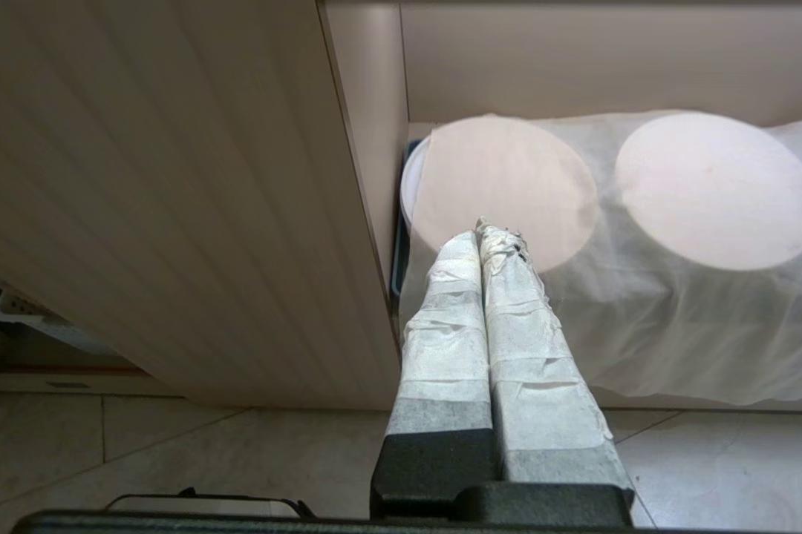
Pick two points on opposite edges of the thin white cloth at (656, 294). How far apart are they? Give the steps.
Actual span ≈ 42.6 cm
Endpoints: (655, 394), (659, 111)
Span in pixels = √((659 − 655)² + (394 − 111)²) = 283 px
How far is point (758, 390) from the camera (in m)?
0.709
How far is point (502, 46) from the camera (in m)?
0.611
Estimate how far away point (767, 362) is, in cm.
63.1
